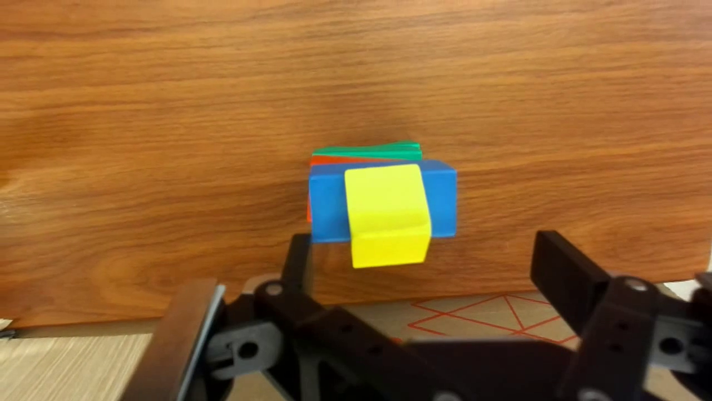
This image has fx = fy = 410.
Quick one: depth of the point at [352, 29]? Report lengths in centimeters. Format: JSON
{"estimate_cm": 27}
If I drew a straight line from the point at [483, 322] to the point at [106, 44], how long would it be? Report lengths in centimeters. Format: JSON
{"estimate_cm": 33}
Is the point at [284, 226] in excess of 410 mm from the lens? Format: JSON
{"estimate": false}
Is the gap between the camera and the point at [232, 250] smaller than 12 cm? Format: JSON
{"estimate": false}
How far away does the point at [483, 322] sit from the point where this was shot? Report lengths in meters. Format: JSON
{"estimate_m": 0.31}
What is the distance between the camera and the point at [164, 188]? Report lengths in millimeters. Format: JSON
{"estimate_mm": 292}
